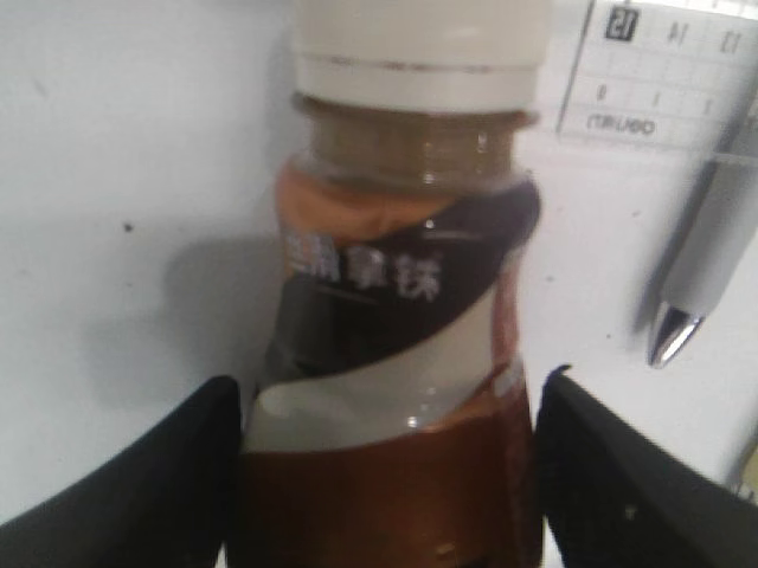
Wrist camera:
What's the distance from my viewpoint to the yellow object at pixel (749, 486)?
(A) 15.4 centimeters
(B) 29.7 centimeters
A
